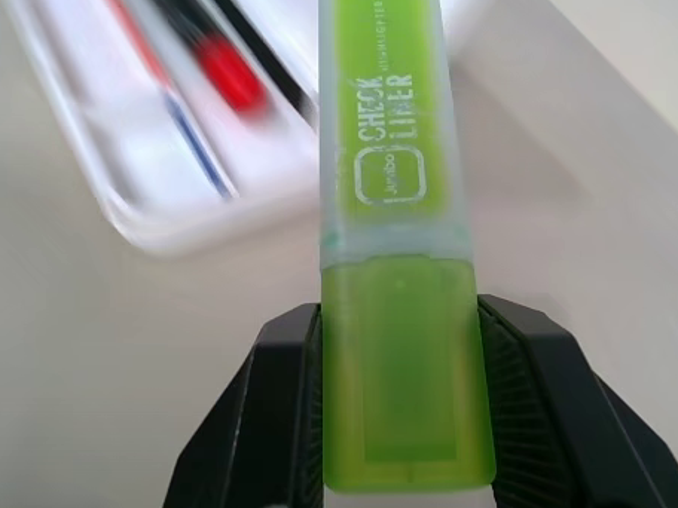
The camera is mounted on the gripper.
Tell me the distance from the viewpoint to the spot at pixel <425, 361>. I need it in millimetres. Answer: roughly 87 millimetres
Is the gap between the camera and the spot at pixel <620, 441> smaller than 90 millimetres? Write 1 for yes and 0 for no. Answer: 1
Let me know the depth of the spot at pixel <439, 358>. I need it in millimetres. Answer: roughly 87 millimetres
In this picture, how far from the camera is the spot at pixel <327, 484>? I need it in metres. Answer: roughly 0.085 metres
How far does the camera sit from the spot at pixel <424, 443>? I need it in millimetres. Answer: roughly 82 millimetres
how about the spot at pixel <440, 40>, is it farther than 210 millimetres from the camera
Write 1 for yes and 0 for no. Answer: 0
